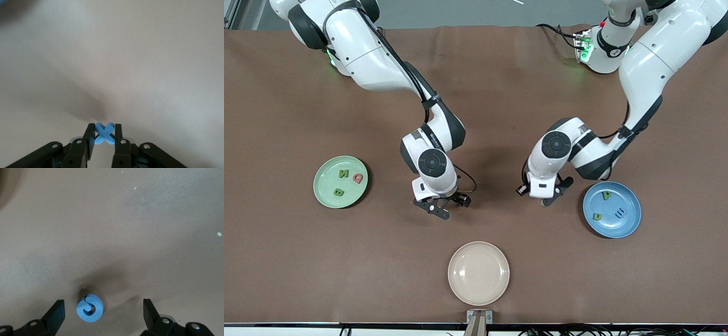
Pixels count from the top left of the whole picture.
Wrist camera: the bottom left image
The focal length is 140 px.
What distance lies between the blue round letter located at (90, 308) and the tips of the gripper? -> ~1.8 centimetres
